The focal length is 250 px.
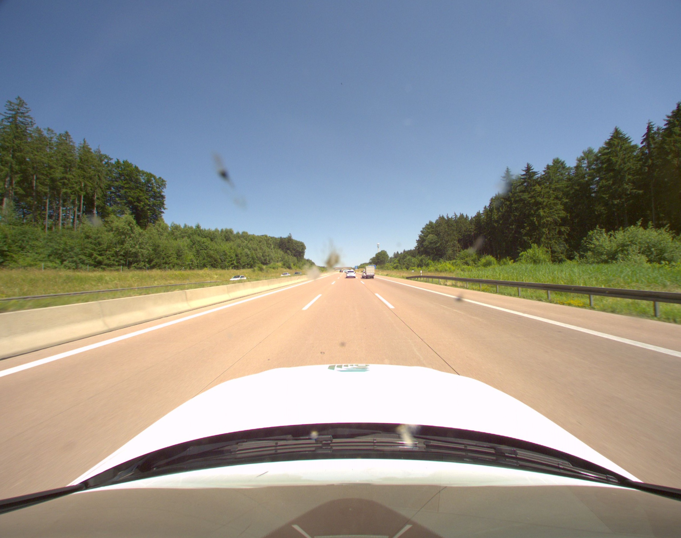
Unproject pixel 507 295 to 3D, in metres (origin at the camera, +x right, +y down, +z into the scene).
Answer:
(8.41, 1.46, 13.22)

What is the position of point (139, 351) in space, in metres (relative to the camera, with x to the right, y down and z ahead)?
(-3.97, 1.59, 4.91)

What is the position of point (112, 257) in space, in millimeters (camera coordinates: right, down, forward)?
(-38152, -1605, 41814)

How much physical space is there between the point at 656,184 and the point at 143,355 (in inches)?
2741

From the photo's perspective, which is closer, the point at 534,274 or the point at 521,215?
the point at 534,274

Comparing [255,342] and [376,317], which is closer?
[255,342]

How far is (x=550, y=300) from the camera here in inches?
439

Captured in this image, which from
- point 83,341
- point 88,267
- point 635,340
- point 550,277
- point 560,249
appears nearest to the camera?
point 635,340

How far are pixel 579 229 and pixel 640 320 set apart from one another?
227 ft

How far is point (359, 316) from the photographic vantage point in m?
8.02

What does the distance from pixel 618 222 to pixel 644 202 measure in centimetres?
823

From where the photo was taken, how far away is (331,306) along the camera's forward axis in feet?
34.0

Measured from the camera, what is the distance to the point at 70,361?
440 centimetres

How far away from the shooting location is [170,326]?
7.03 meters

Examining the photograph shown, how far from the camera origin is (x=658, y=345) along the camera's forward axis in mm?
4735

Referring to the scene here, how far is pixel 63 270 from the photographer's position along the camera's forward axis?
33.2 metres

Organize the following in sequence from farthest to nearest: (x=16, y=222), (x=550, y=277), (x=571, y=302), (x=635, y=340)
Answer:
(x=16, y=222) → (x=550, y=277) → (x=571, y=302) → (x=635, y=340)

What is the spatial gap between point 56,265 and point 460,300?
4789cm

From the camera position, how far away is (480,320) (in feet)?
23.6

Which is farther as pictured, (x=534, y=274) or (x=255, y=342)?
(x=534, y=274)

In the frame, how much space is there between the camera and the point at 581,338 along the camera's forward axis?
5.30 m

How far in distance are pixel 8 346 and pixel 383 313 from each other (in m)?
8.56

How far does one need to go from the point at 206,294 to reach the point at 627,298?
57.3 ft
